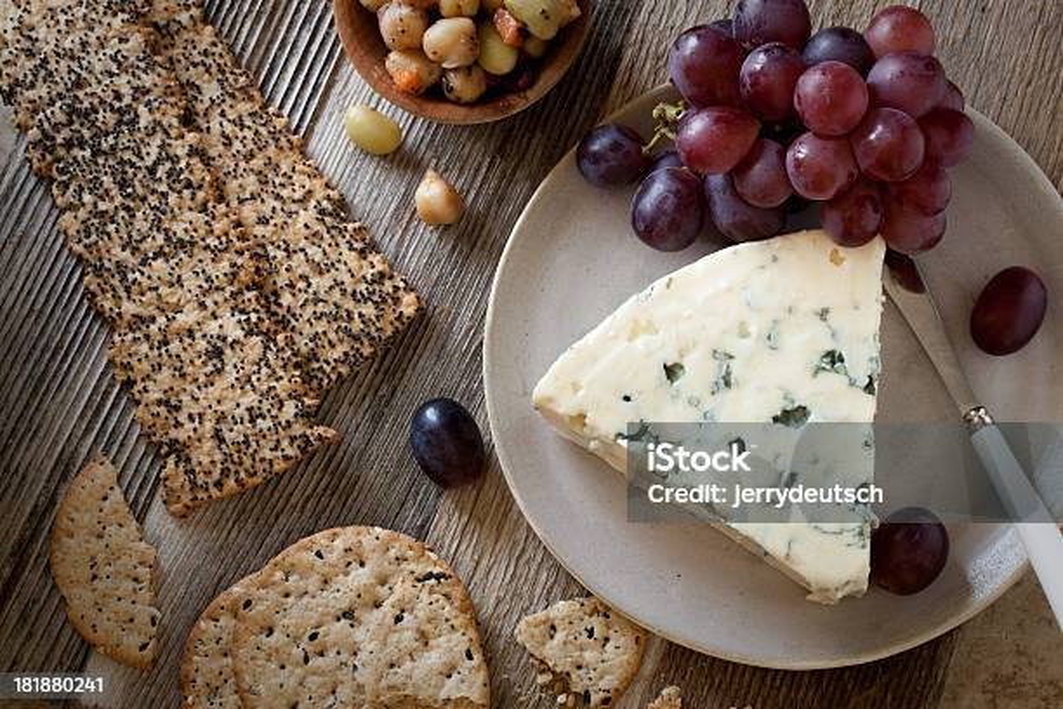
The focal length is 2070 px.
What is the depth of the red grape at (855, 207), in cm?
70.9
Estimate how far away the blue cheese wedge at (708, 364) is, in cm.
72.5
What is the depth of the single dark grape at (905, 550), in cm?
73.4
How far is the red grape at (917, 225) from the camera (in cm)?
71.6
